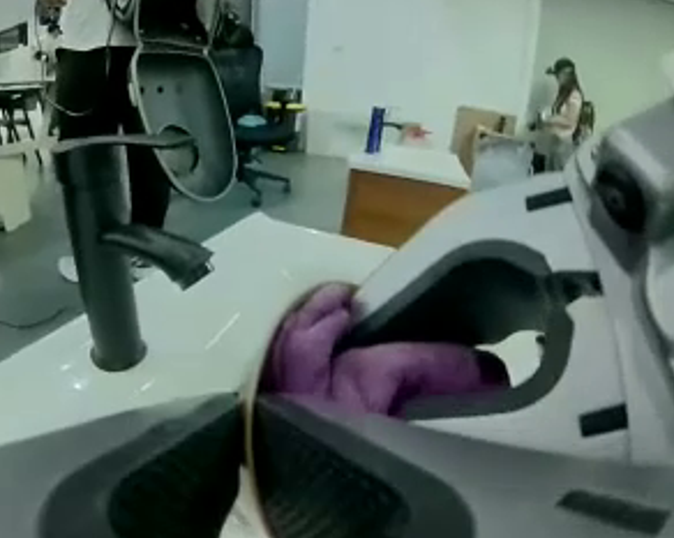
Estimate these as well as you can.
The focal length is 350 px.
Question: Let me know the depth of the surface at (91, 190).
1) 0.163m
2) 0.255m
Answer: 1) 0.163m

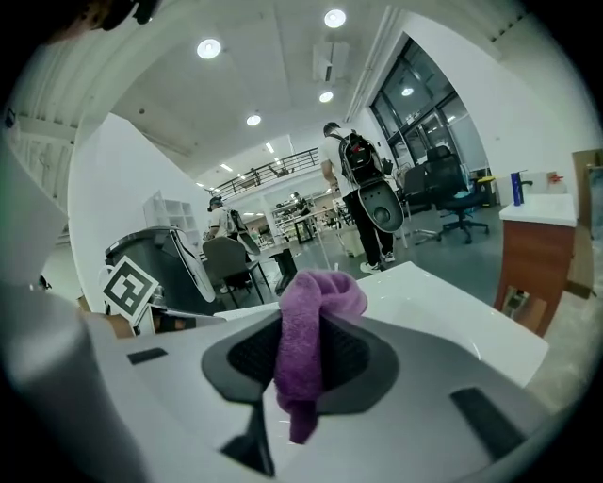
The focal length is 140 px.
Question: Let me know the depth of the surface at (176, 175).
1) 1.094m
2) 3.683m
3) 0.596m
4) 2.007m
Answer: 4) 2.007m

